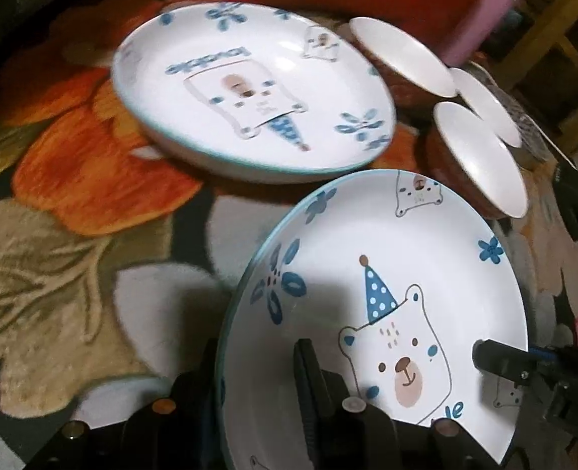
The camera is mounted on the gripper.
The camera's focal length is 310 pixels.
1. distance camera the spot at (432, 341)
Give it in inches.
6.1
2. Quick one: depth of the spot at (43, 73) (inches)?
6.6
3. What's the distance to the spot at (28, 332) from the camera position (inches)?
4.2
4. How far away from the viewer does the spot at (233, 376) sit (inches)?
3.8
5. Find the distance between the spot at (493, 379) and the camera. Give it in inches.
5.9
